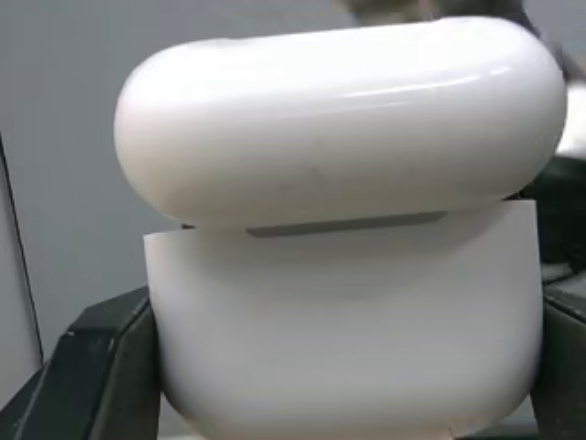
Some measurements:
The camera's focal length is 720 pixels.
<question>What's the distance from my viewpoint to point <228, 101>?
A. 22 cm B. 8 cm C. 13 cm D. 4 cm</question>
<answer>B</answer>
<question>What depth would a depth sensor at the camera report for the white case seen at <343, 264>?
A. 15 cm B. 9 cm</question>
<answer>B</answer>
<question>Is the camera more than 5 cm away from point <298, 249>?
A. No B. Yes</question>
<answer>B</answer>
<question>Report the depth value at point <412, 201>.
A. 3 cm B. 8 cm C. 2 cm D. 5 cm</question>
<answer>B</answer>
